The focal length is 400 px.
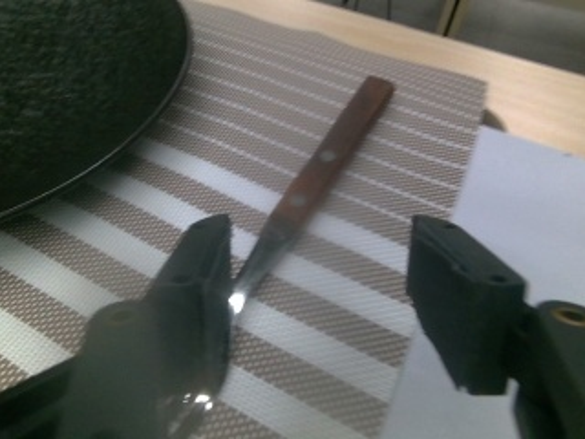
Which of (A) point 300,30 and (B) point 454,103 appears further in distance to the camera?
(A) point 300,30

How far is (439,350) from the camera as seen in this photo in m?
0.087

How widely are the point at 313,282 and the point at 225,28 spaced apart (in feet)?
0.574

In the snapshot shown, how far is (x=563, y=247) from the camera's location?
153 millimetres

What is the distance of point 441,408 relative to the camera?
12.0 cm

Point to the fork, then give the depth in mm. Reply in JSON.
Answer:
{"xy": [300, 196], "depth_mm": 155}

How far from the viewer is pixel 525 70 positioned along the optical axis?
0.247 metres

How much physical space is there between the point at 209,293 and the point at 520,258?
0.413 feet

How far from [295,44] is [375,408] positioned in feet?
0.658

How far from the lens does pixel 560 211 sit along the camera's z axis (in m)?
0.162

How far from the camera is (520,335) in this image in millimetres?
69

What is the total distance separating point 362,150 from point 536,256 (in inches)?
3.16

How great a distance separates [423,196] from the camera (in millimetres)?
165

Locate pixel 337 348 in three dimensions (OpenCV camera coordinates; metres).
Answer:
(0.014, 0.042, 0.129)

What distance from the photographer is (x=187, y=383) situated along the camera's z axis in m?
0.074

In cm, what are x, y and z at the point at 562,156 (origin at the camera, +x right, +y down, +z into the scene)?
(12.2, -2.9, 18.1)

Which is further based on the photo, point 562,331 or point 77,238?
point 77,238

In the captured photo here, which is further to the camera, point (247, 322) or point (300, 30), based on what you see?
point (300, 30)
